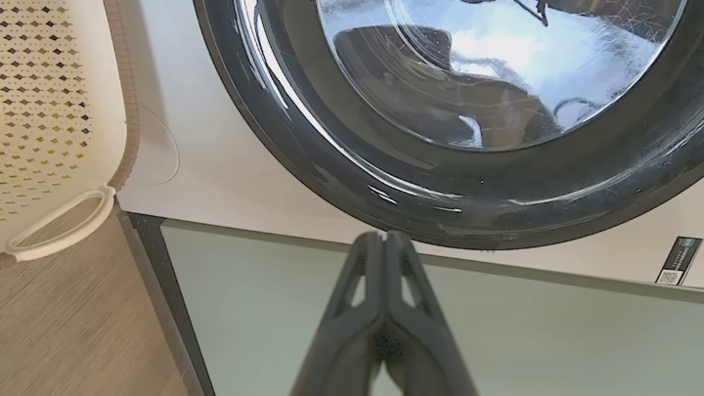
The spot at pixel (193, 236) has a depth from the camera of 0.646 metres.
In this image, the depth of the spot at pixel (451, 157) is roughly 0.461 metres.
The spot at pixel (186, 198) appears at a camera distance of 0.607 metres.
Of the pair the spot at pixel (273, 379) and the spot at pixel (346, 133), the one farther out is the spot at pixel (273, 379).
